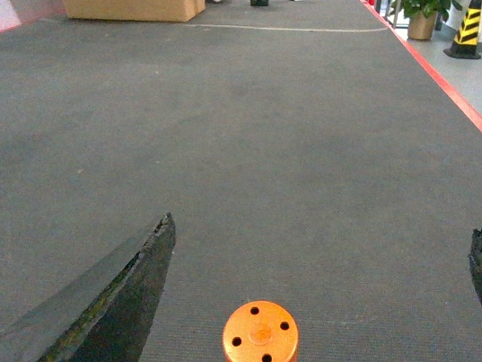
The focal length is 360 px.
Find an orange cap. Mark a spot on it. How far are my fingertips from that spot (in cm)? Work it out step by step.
Where the fingertips would meet: at (305, 234), depth: about 10.1 cm
Orange cap: at (259, 331), depth: about 22.4 cm
Forward = object depth - fingertip depth = 22.4 - 10.1 = 12.3 cm
Right of the fingertips: about -1.8 cm
Down from the fingertips: about 8.9 cm
Straight-line distance = sqrt(forward^2 + right^2 + down^2) = sqrt(12.3^2 + (-1.8)^2 + 8.9^2) = 15.3 cm
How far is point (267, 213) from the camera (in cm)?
42.9
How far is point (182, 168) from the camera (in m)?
0.509
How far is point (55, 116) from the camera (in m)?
0.651
